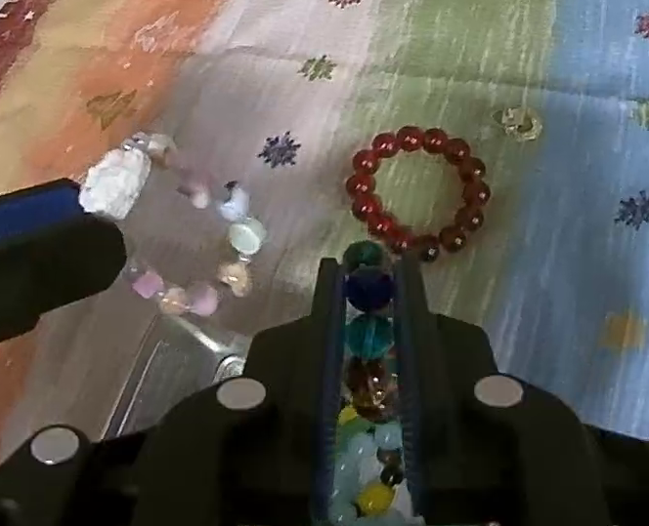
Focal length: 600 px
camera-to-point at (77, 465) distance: 7.2 centimeters
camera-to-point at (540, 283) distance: 25.9 centimeters
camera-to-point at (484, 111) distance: 29.7 centimeters
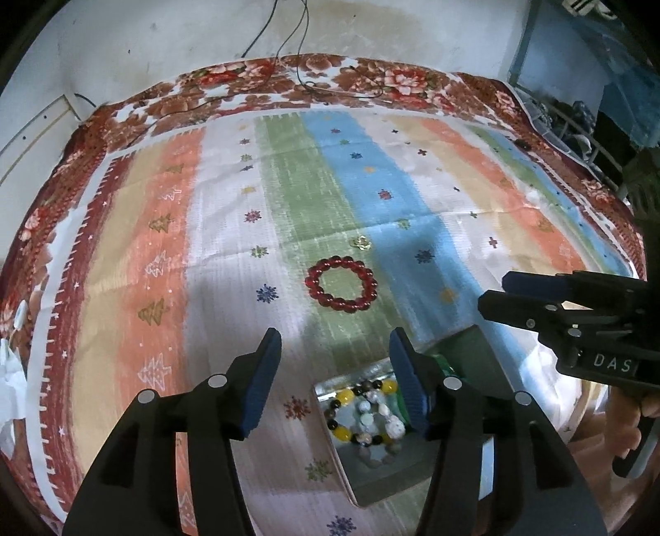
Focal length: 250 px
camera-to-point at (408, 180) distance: 38.5 centimeters
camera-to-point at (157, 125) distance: 47.2 centimeters
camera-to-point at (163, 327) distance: 21.2 centimeters
